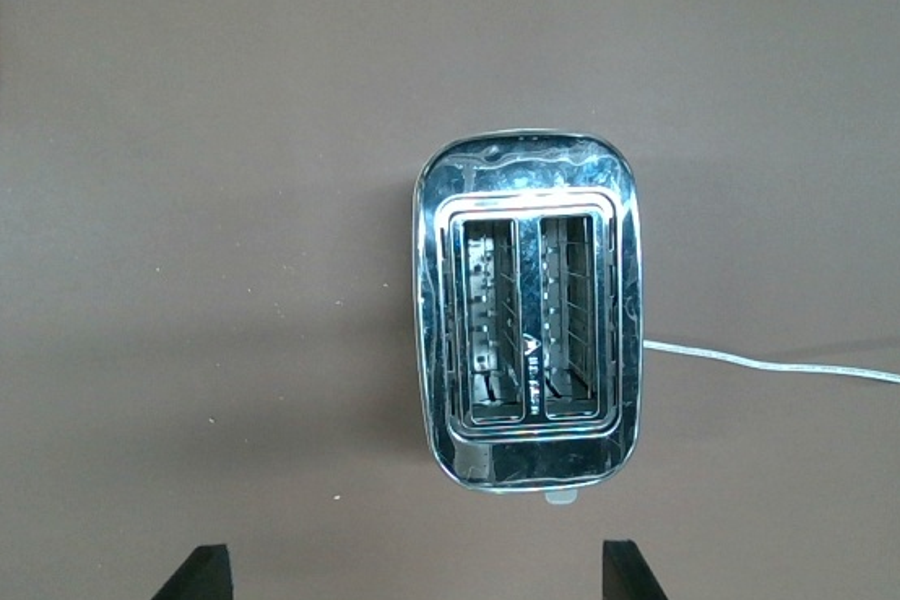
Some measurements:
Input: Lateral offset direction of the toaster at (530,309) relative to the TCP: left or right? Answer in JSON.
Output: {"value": "right"}
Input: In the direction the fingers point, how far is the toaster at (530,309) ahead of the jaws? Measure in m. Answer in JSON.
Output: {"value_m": 0.265}
